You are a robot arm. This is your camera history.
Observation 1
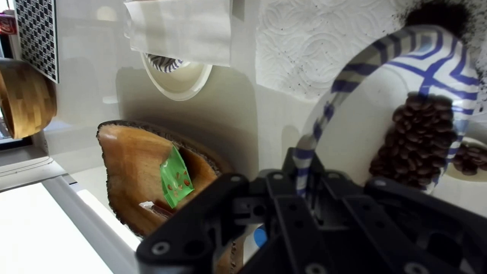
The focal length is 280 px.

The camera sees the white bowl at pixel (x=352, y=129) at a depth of 29 cm.
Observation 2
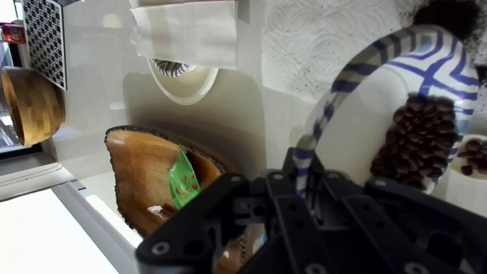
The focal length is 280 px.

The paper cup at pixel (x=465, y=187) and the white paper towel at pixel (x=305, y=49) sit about 20 cm from each other.
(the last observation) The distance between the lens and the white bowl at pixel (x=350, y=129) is 30 cm.
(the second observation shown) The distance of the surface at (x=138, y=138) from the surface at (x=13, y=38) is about 85 cm.
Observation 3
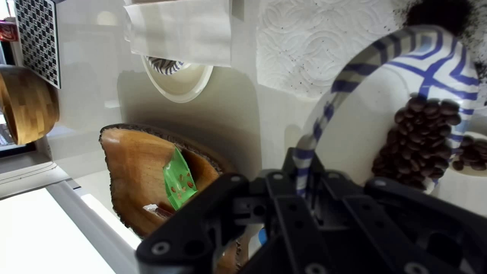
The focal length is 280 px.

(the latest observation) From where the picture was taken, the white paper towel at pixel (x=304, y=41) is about 31 cm away.
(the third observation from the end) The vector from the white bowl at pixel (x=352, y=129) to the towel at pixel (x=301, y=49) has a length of 11 cm.
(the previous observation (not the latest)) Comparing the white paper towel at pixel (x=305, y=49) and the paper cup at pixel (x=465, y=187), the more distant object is the white paper towel.
